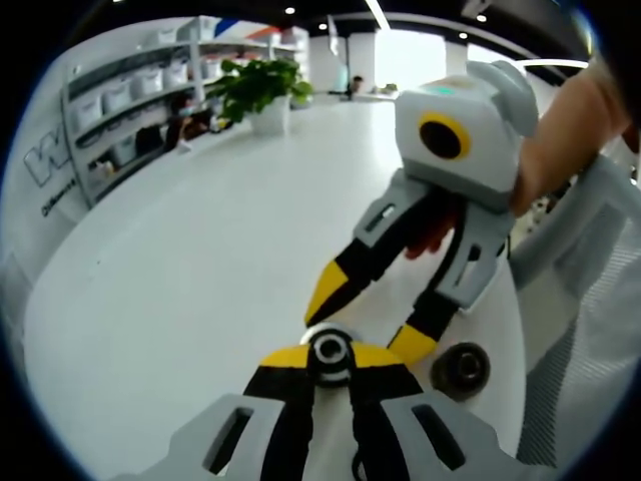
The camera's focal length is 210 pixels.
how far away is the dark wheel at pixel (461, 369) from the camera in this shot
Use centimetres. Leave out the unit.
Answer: 9.7
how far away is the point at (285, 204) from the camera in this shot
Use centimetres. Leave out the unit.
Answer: 27.9
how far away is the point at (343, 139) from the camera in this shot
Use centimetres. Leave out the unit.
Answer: 51.1
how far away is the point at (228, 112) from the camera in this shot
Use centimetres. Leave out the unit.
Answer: 54.6
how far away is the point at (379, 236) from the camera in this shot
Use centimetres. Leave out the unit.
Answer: 13.4
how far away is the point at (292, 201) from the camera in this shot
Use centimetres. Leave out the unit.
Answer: 28.5
